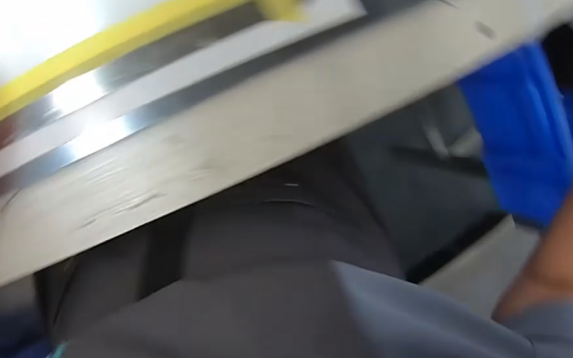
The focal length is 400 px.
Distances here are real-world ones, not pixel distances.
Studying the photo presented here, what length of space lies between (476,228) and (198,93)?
1161 mm

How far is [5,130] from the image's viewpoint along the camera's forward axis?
24.8cm

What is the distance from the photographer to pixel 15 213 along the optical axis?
264mm

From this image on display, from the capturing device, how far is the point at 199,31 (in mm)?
270

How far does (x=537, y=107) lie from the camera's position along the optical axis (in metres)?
0.421

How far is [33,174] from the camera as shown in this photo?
0.864 feet

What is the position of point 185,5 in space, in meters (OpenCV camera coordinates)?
(-0.070, -0.124, 0.261)

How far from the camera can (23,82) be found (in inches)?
9.54

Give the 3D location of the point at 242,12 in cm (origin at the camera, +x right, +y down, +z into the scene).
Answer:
(-2.9, -12.0, 27.1)

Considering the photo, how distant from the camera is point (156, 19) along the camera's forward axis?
0.849 feet

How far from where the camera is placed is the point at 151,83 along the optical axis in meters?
0.271

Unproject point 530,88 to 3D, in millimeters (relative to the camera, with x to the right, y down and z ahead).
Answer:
(304, -100, 414)

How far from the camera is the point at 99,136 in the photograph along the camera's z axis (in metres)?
0.270
